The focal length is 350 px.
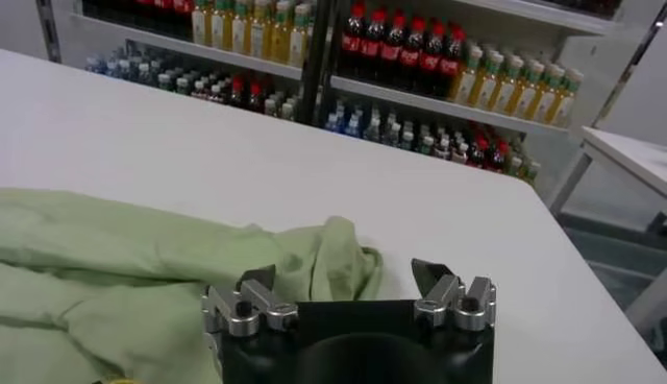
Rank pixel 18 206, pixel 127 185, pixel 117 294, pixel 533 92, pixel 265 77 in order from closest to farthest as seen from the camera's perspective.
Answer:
pixel 117 294
pixel 18 206
pixel 127 185
pixel 533 92
pixel 265 77

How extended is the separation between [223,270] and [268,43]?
3.793 ft

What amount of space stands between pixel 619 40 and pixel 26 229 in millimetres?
1498

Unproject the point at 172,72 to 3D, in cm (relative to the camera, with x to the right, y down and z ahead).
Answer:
(-67.4, -50.4, 140.3)

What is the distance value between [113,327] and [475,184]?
513 millimetres

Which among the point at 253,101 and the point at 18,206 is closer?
the point at 18,206

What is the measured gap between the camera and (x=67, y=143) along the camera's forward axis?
16.85 inches

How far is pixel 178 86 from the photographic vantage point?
1.353 metres

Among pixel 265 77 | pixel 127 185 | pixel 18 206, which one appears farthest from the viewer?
pixel 265 77

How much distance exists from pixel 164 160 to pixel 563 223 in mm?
2391

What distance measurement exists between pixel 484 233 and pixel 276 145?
12.74 inches

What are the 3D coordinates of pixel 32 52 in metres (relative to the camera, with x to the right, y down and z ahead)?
(-1.771, -0.833, 1.997)

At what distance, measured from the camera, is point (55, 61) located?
4.240ft

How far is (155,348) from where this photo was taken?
0.233 m

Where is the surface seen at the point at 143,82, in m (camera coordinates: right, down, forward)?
(-0.770, -0.448, 1.360)

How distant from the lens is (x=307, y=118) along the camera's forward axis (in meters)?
1.246

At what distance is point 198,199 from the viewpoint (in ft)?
1.281

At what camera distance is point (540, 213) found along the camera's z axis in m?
0.524

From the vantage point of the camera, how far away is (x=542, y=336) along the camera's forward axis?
322 mm

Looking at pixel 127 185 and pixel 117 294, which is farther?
pixel 127 185

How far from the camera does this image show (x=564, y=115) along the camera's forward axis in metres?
1.228

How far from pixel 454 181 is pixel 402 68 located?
0.810 m

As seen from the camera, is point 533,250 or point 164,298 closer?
point 164,298
